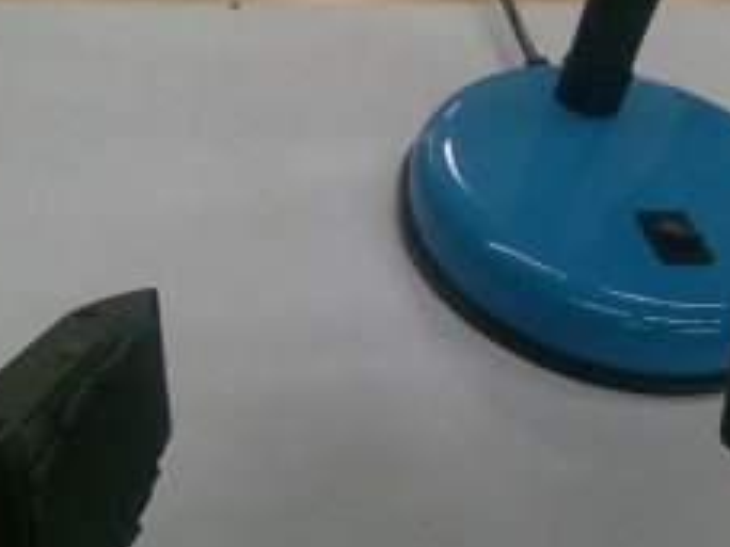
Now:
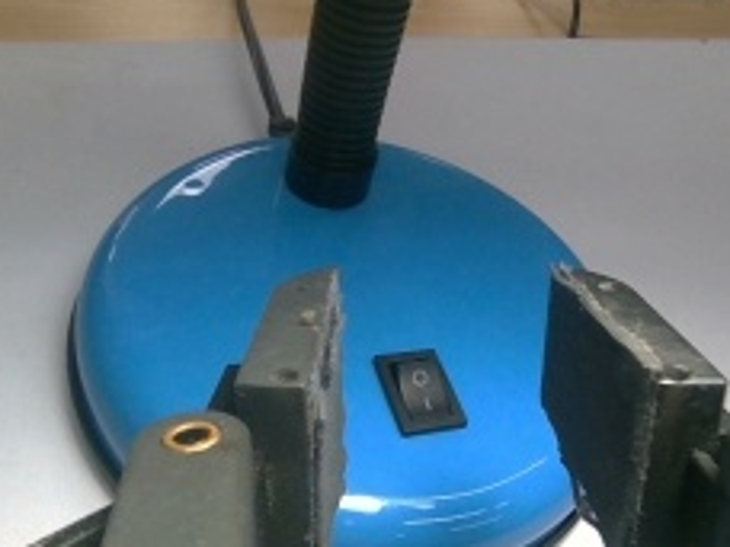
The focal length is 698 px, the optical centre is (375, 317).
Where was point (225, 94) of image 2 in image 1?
[482, 43]
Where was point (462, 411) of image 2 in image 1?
[709, 250]
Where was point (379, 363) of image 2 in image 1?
[641, 215]
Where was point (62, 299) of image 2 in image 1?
[382, 176]
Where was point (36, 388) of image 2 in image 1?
[375, 229]
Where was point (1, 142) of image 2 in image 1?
[322, 71]
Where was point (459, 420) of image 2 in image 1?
[707, 256]
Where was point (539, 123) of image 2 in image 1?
out of view
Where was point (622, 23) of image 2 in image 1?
out of view
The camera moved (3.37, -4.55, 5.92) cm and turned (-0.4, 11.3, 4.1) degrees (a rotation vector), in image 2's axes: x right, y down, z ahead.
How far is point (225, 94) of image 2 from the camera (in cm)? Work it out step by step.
Match in image 1: (482, 43)
Lens distortion: small
Corrected for the turn = (482, 43) rotated by (0.4, -11.3, -4.1) degrees = (324, 38)
Parallax in x = 324 - 225 = 99 px
Pixels from centre = 324 - 375 = -51 px
Depth = (focal length * move right - pixels from centre * move ahead) / parallax = (698 * 3.37 - (-51) * 5.92) / 99 = (2352.26 - (-301.92)) / 99 = 2654.18 / 99 = 26.8 cm
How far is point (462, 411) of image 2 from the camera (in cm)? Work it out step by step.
Match in image 1: (709, 250)
Lens distortion: small
Corrected for the turn = (709, 250) rotated by (0.4, -11.3, -4.1) degrees = (548, 232)
Parallax in y = 232 - 411 = -179 px
Pixels from centre = 232 - 317 = -85 px
Depth = (focal length * move down - pixels from centre * move ahead) / parallax = (698 * (-4.55) - (-85) * 5.92) / (-179) = (-3175.9 - (-503.2)) / (-179) = -2672.7 / (-179) = 14.9 cm
